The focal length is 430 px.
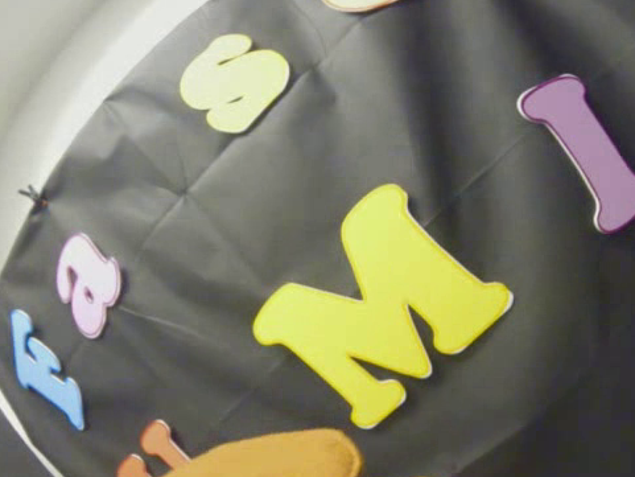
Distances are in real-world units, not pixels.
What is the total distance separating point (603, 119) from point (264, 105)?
0.609 metres

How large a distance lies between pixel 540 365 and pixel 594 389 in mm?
125

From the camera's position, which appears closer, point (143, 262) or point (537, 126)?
point (537, 126)

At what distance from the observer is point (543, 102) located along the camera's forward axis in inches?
24.12

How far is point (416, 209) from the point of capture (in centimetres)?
65.9

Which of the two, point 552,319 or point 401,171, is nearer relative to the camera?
point 552,319

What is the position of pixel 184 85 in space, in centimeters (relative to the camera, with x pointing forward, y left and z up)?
(84.3, 30.3, 38.8)

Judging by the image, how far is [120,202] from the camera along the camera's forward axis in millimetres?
836

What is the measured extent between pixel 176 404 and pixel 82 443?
36.8cm

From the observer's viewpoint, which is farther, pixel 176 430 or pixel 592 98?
pixel 176 430

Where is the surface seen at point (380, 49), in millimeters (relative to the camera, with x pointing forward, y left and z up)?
(722, -94, 409)

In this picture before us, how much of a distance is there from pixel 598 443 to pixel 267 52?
1.074 metres

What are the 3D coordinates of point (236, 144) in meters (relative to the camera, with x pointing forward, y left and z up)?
(0.775, 0.156, 0.203)

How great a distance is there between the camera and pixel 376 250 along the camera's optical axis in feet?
2.156

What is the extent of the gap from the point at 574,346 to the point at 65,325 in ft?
3.422

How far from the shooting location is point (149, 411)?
73.6 cm

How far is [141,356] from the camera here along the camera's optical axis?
75.6cm

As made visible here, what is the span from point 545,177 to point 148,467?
99.1 cm

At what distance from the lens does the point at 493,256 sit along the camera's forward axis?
2.013 ft

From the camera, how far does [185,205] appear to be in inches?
30.82

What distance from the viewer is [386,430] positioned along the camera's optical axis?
0.619 m
